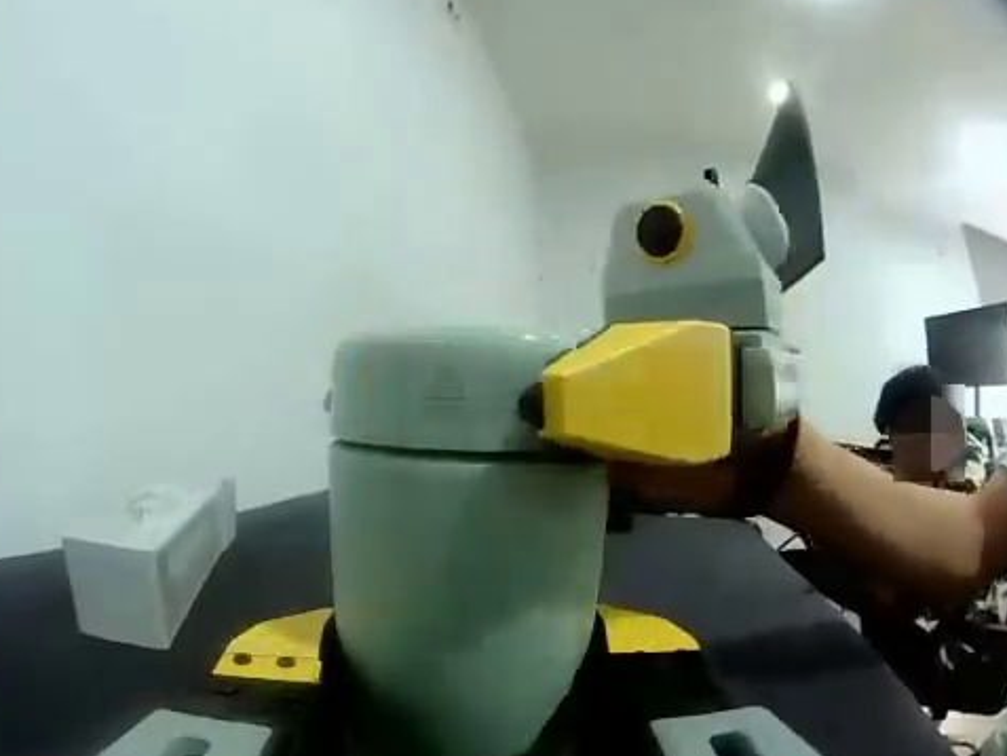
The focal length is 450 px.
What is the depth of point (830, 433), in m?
1.772
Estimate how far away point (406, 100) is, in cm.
91.8
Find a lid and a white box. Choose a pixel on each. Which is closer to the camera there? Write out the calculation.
Lid: pixel (438, 389), depth ~ 7.1 cm
White box: pixel (142, 558), depth ~ 19.6 cm
Comparison: 7.1 < 19.6
Closer: lid
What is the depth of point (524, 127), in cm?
202.9
